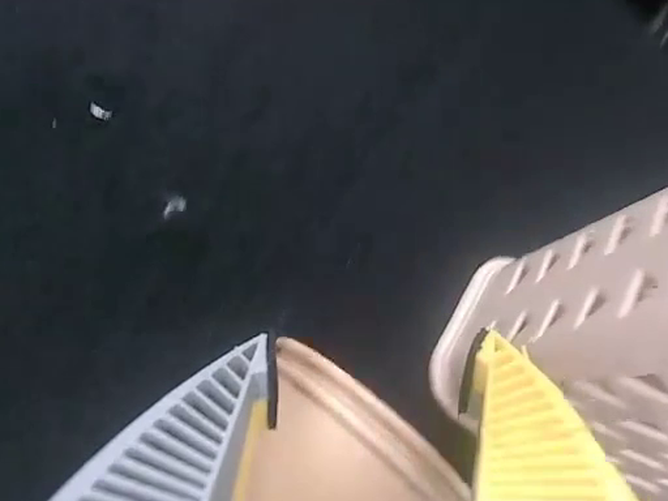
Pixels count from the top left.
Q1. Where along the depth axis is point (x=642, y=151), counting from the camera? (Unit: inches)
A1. 10.6 in.

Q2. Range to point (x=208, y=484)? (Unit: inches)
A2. Roughly 3.4 in.

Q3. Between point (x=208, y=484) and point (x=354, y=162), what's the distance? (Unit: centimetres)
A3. I'd say 15.3 cm.

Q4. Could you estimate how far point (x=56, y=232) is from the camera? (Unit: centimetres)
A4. Maybe 18.3 cm.

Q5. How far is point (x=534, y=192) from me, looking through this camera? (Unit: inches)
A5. 9.6 in.

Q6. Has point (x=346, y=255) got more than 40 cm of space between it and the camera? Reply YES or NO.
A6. NO

